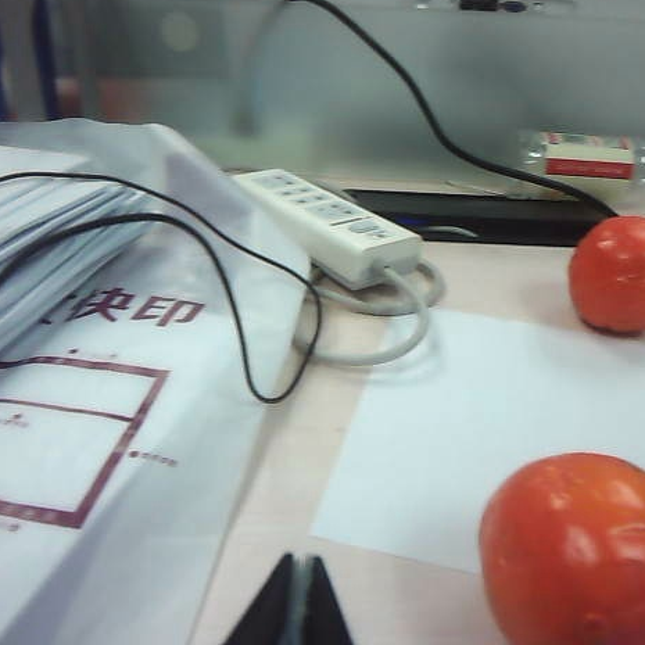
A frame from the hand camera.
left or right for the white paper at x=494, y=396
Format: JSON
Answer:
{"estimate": "right"}
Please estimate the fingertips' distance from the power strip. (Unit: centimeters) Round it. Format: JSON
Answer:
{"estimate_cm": 35}
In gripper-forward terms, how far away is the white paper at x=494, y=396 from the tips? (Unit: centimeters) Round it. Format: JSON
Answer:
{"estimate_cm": 23}
